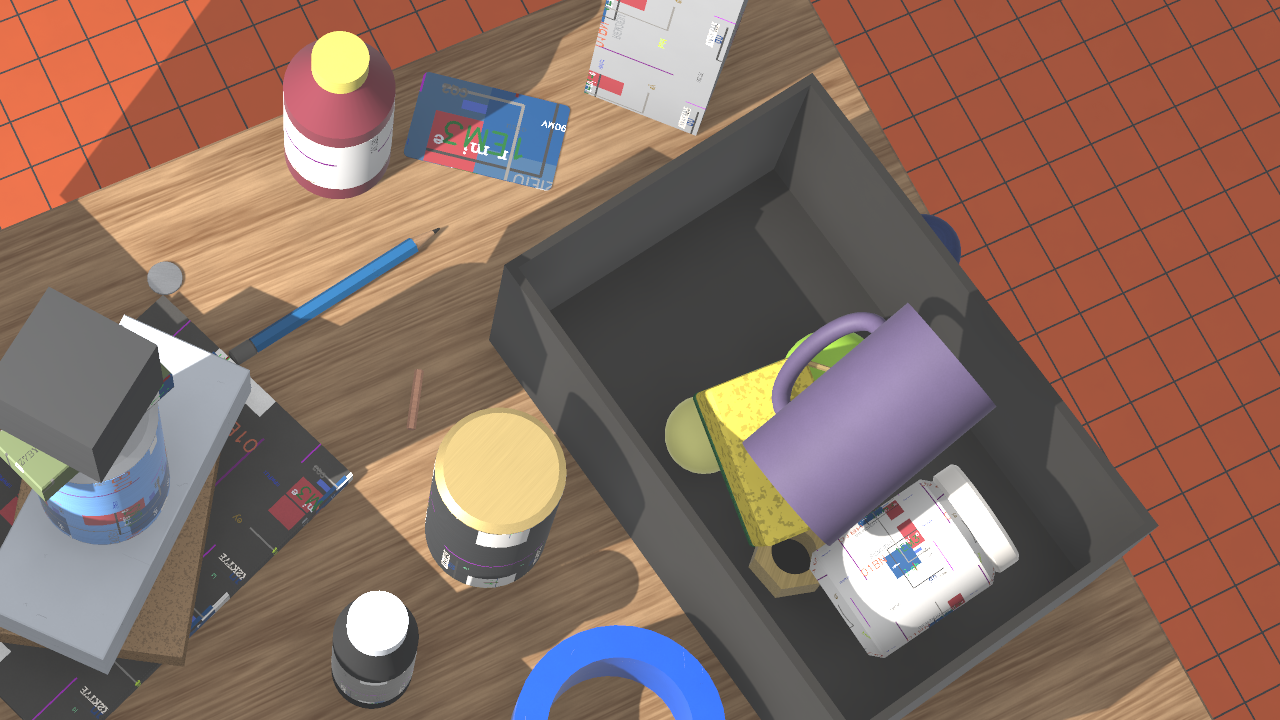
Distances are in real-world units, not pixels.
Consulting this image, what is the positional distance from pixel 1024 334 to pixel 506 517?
120.9 centimetres

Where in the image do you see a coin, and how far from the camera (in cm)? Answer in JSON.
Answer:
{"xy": [164, 278], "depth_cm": 146.0}

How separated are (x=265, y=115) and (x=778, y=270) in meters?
1.026

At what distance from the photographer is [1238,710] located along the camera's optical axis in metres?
2.355

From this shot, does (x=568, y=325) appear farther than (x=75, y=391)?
Yes

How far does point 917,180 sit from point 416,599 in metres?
1.163

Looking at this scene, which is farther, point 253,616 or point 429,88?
point 429,88

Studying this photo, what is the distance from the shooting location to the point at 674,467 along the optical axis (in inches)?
57.46

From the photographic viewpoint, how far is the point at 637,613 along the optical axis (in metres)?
1.434

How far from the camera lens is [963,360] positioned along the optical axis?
1.442 metres

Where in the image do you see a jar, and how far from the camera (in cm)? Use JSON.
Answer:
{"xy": [914, 561], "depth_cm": 137.0}

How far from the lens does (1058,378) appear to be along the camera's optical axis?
243.5 cm

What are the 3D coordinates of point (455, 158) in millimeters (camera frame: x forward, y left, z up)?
(1504, 105, 114)

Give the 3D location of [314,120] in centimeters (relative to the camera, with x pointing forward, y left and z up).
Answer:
(140.3, 17.2, 12.7)

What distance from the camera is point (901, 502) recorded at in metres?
1.389

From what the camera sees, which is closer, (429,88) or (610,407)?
(610,407)

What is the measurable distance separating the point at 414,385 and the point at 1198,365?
46.77 inches

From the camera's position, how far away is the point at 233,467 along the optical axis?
4.669ft

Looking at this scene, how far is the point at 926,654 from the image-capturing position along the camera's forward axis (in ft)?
4.735
